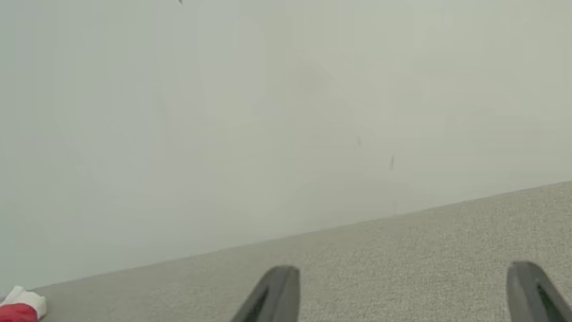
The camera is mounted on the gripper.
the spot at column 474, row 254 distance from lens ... 34.6 centimeters
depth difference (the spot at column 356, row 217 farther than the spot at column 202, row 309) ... 27.9 centimeters
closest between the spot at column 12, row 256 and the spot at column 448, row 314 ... The spot at column 448, row 314
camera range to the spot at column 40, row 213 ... 87.2 centimeters
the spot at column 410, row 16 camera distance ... 60.1 centimeters
